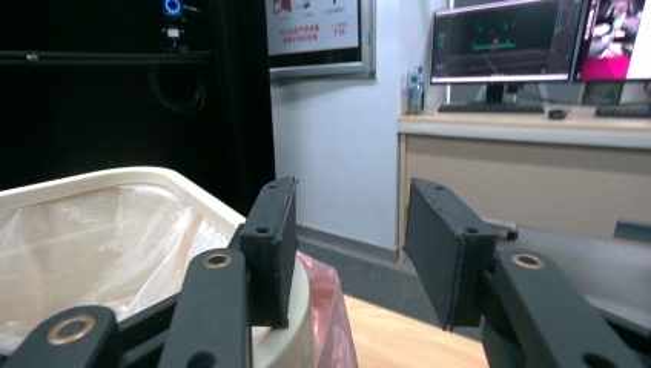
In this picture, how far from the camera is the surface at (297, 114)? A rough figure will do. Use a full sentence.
The surface at (297, 114) sits 1.7 meters from the camera.

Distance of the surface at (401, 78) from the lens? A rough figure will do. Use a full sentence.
The distance between the lens and the surface at (401, 78) is 1.4 meters.

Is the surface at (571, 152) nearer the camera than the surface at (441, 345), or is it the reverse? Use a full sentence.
In the depth comparison of the surface at (571, 152) and the surface at (441, 345), the closer one is the surface at (441, 345).

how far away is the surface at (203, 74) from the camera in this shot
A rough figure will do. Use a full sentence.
The distance between the lens and the surface at (203, 74) is 1.5 meters.

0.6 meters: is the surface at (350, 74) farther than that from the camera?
Yes.

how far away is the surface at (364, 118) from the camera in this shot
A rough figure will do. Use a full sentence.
Relative to the camera, the surface at (364, 118) sits at a depth of 1.5 meters.

